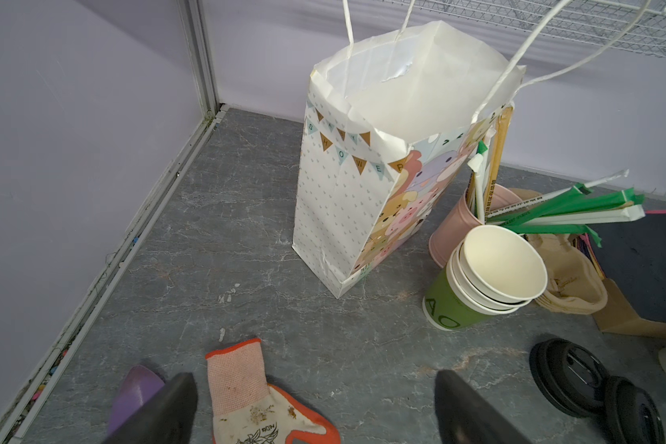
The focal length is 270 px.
What's the left-right and up-down distance between where the gripper is pointing and the orange-and-white glove, in meters? Reply in plain English. 0.053 m to the left and 0.219 m down in the tool frame.
Is the gift bag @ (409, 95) rightward of where the gripper currently is? yes
vertical gripper-frame offset to the gift bag, in meters? Answer in a sentence. Move 0.082 m up.
How far should I advance the hand so its fingertips are level with the purple scoop, in meters? Answer in a sentence. It's 0.144 m.
How far forward of the tool tip is the gift bag, along the tool axis, in meters? Tell me briefly. Roughly 0.362 m ahead of the tips.
Must the jaws be moved left so they line up with the purple scoop? yes
